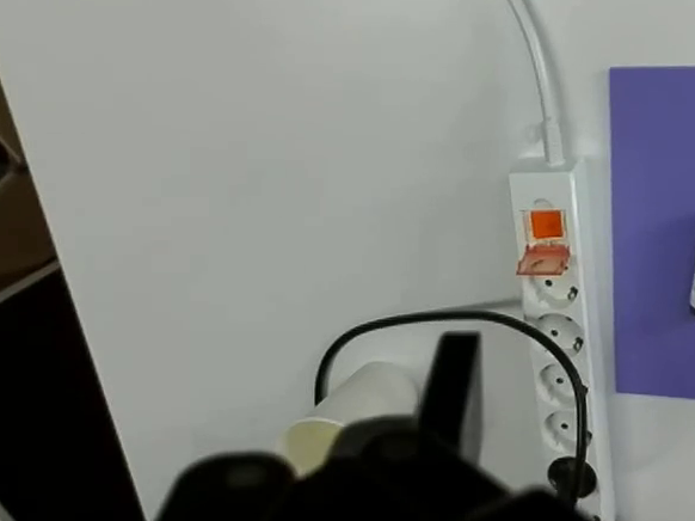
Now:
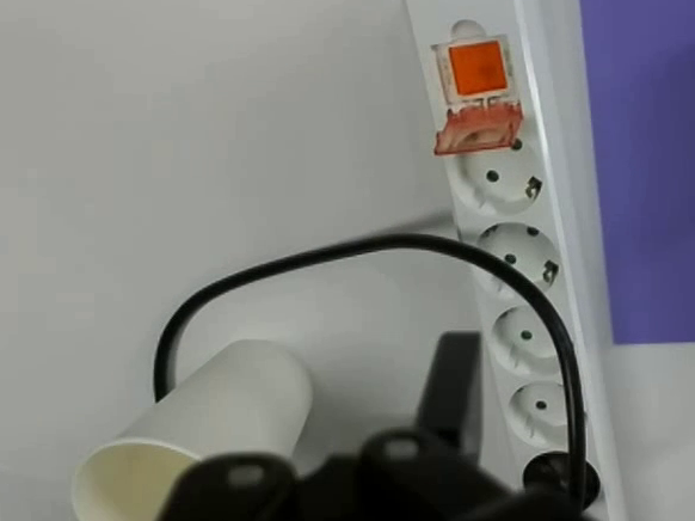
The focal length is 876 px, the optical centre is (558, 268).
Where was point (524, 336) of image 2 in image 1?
[558, 381]
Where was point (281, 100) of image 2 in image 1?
[423, 220]
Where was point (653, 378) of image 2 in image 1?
[638, 416]
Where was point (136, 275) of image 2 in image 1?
[314, 313]
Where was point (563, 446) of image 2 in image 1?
[573, 453]
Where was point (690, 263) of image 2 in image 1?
[667, 347]
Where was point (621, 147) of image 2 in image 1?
[629, 272]
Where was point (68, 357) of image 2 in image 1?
[259, 360]
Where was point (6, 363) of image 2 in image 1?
[218, 359]
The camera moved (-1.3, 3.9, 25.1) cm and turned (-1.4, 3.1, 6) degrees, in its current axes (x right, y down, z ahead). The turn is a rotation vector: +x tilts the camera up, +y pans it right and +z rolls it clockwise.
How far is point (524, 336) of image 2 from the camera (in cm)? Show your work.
In image 1: (558, 381)
Lens distortion: small
With the camera's turn undone = (558, 381) rotated by (1.4, -3.1, -6) degrees = (521, 361)
Shift in y = 361 − 336 = 25 px
Pixels from centre = 361 − 268 = 93 px
Depth = (focal length × move down − pixels from centre × move ahead) ÷ shift = (876 × 3.9 − 93 × 25.1) ÷ 25 = (3416.4 − 2334.3) ÷ 25 = 1082.1 ÷ 25 = 43.3 cm
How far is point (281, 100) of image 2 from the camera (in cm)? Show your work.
In image 1: (423, 220)
Lens distortion: small
With the camera's turn undone = (423, 220) rotated by (1.4, -3.1, -6) degrees = (368, 215)
Shift in y = 215 − 100 = 115 px
Pixels from centre = 215 − 268 = -53 px
Depth = (focal length × move down − pixels from centre × move ahead) ÷ shift = (876 × 3.9 − (-53) × 25.1) ÷ 115 = (3416.4 − (-1330.3)) ÷ 115 = 4746.7 ÷ 115 = 41.3 cm
